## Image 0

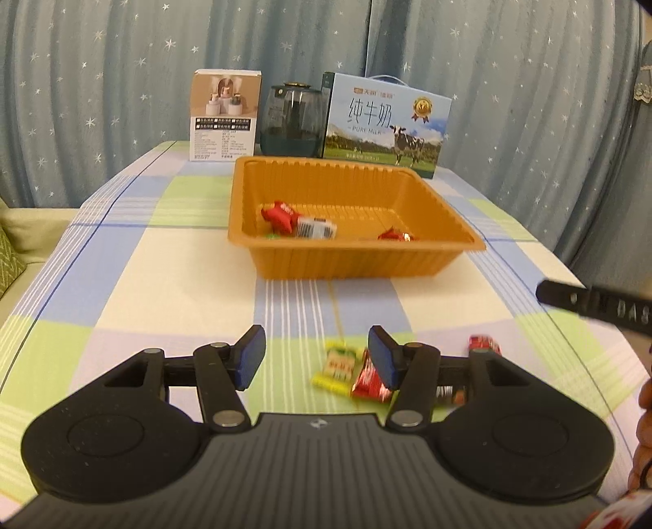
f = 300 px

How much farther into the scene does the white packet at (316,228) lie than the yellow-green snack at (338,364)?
Estimated 13.5 centimeters.

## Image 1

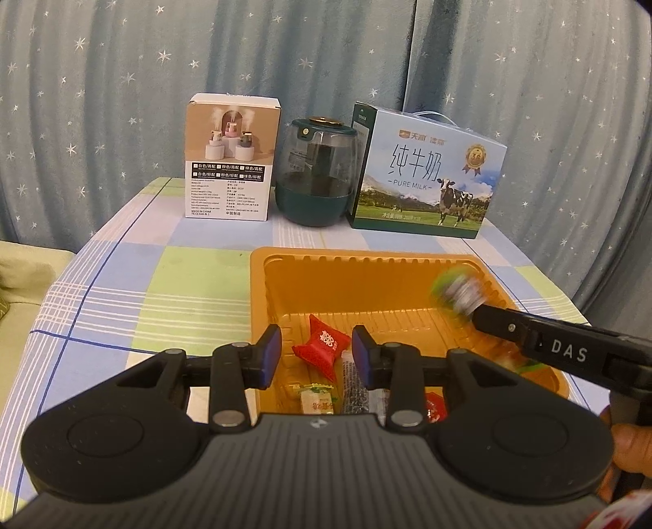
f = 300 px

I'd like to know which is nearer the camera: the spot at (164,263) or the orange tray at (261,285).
That's the orange tray at (261,285).

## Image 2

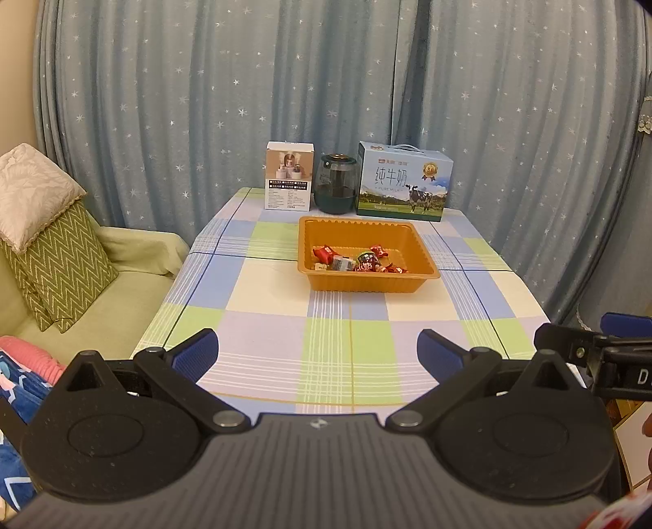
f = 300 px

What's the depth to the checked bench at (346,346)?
It's about 48.0 centimeters away.

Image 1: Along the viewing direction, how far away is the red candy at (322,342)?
Roughly 25.4 centimeters.

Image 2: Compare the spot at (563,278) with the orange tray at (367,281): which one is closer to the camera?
It looks like the orange tray at (367,281) is nearer.

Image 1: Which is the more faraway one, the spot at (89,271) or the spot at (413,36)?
The spot at (413,36) is farther.

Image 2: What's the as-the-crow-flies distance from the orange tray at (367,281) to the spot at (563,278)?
~134.5 centimeters

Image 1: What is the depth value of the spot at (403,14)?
43.9 centimeters from the camera.

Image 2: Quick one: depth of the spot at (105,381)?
Looks like 6.3 centimeters.

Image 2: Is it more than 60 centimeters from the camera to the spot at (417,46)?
yes

